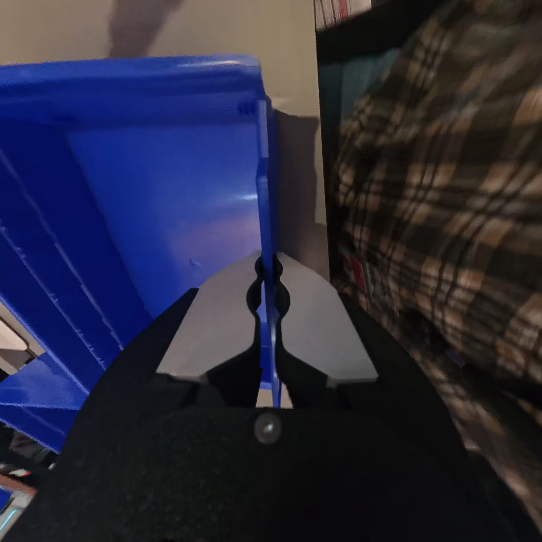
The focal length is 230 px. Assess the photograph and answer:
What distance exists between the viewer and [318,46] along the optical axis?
0.296 m

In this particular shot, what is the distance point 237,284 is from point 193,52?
0.165 m

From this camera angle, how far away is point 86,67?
8.4 centimetres

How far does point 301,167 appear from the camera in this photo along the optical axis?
0.590 feet

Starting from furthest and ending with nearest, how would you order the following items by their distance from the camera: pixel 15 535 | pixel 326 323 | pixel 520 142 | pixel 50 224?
1. pixel 50 224
2. pixel 520 142
3. pixel 326 323
4. pixel 15 535

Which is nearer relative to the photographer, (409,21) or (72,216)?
(72,216)

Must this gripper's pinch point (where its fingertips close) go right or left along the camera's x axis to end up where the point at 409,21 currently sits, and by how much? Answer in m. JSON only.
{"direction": "right", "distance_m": 0.165}

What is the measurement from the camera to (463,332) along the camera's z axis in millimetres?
169

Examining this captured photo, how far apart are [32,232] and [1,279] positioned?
0.041 m

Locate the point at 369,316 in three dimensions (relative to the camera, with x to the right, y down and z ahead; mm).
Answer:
(36, 17, 84)

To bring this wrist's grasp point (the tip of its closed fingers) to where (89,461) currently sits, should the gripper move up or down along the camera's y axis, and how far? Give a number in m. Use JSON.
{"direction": "down", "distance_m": 0.049}

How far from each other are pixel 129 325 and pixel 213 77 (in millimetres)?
285

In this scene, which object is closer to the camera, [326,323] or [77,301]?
[326,323]

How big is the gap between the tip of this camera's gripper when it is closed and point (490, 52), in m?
0.209

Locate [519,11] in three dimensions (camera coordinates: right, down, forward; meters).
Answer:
(0.163, -0.170, 0.149)

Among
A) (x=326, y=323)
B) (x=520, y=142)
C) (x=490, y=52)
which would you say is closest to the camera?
(x=326, y=323)

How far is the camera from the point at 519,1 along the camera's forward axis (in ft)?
0.493

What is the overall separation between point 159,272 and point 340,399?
25.6 cm

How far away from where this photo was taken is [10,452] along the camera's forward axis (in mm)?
1372

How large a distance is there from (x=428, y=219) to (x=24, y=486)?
2.379 m

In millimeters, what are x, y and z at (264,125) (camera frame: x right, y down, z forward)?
(-3, -66, 102)

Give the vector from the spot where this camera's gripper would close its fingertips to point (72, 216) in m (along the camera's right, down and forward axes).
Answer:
(-0.182, -0.041, 0.065)

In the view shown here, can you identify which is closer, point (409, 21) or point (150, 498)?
point (150, 498)

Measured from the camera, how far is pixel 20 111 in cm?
13.9

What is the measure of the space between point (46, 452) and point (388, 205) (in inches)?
126.51

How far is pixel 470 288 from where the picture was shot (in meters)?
0.156

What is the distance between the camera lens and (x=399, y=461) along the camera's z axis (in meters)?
0.045
